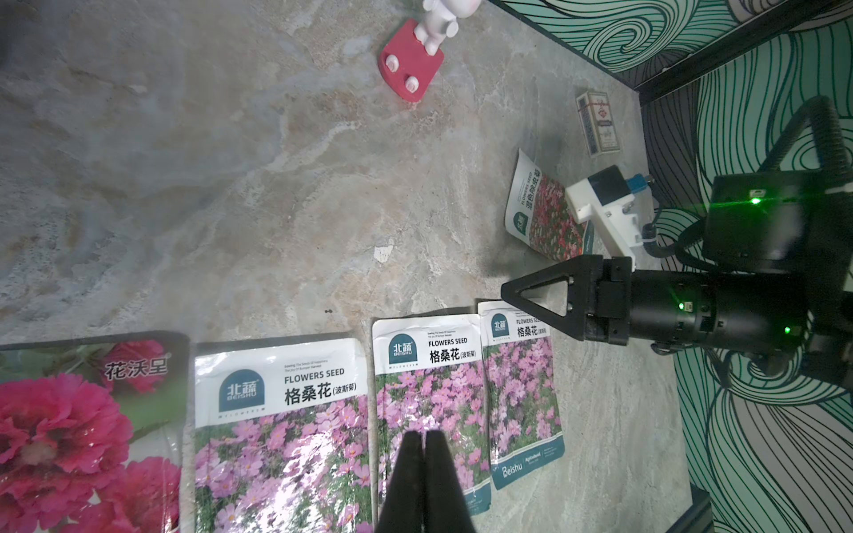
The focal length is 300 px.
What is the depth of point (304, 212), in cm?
23.6
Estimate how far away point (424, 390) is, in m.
0.263
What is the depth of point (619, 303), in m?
0.235
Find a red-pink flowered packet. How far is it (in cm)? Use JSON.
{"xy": [545, 211], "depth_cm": 38.2}
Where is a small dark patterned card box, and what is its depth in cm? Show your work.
Location: (599, 121)
Opposite edges: (590, 91), (605, 153)
Apparent span = sqrt((605 - 590)^2 + (153 - 91)^2) = 64 px
Actual span ≈ 9.0 cm
Depth = focal length * actual span / apparent span = 300 * 9.0 / 64 = 42.2 cm
